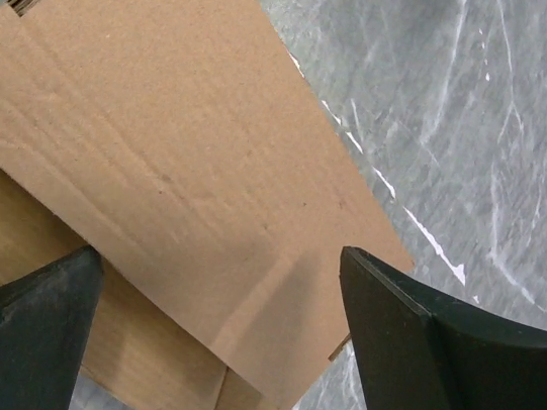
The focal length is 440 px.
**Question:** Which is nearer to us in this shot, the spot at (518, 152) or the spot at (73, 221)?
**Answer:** The spot at (73, 221).

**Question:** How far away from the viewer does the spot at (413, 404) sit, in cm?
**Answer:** 9.2 centimeters.

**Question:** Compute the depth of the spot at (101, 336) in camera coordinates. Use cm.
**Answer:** 16.6 centimeters.

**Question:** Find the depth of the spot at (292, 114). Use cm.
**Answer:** 15.5 centimeters.

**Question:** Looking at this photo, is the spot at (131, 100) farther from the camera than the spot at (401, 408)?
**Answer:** Yes.

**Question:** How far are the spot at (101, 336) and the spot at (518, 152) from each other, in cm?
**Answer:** 30.7 centimeters.

